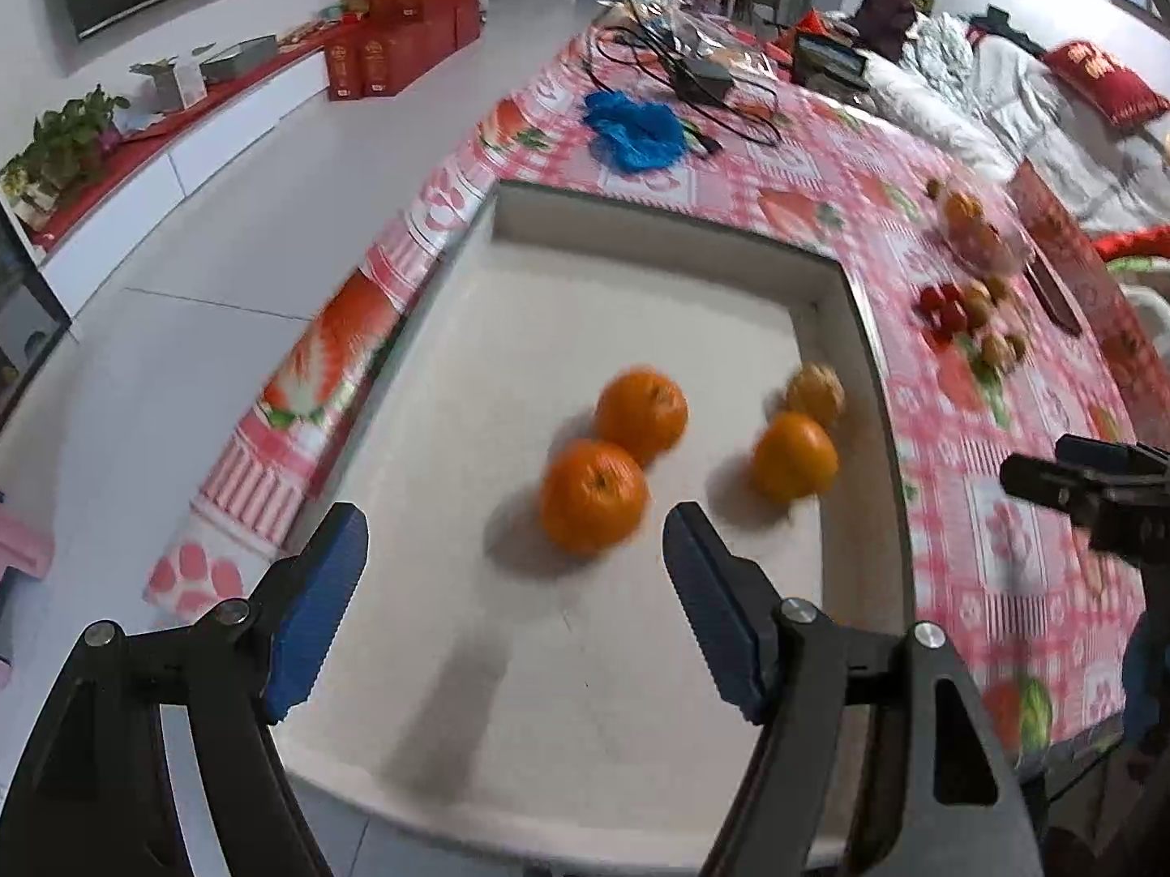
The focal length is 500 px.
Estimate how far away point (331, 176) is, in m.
1.401
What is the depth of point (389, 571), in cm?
16.5
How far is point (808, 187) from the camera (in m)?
0.360
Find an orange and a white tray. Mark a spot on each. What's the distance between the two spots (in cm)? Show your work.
Orange: pixel (596, 489), depth ≈ 15.3 cm
White tray: pixel (510, 698), depth ≈ 13.8 cm
Difference in the image plane ≈ 7.4 cm
Depth difference = 15.3 - 13.8 = 1.5 cm
Total distance = √(difference in the image plane² + depth difference²) = √(7.4² + 1.5²) = 7.6 cm
